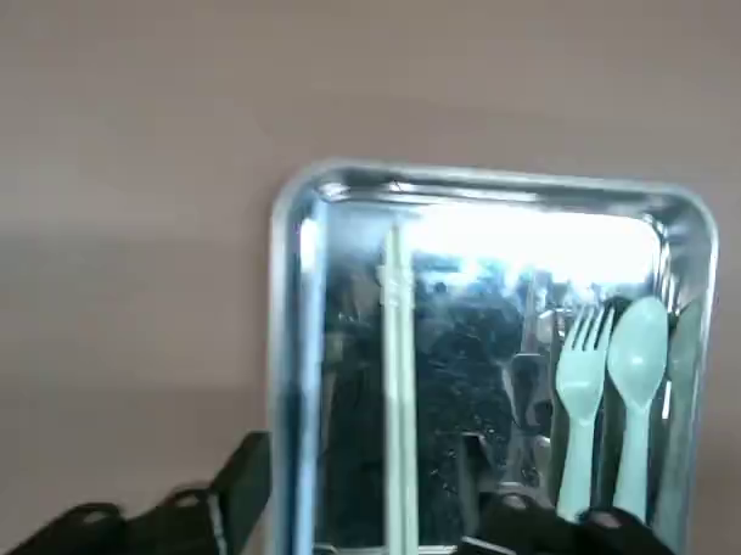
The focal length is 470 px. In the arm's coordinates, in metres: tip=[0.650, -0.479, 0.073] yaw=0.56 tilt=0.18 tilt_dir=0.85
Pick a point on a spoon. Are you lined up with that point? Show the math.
Spoon: at (639, 341)
Where the gripper would land: (352, 395)
Offset right in the image ≈ 0.145 m
Offset up in the image ≈ 0.022 m
Image right, in the arm's axes = (cos(yaw), sin(yaw)) = (cos(0.56), sin(0.56)) = (0.847, 0.531)
Image up, in the arm's axes = (-sin(yaw), cos(yaw)) = (-0.531, 0.847)
Move = offset right × image right + offset up × image up = 0.145 × (0.847, 0.531) + 0.022 × (-0.531, 0.847) = (0.111, 0.096) m
New position = tip + move = (0.650, -0.479) + (0.111, 0.096) = (0.761, -0.383) m
Distance to move = √(0.111² + 0.096²) = 0.147 m
Lined up (within 0.02 m)? 0.147 ≥ 0.02, so no
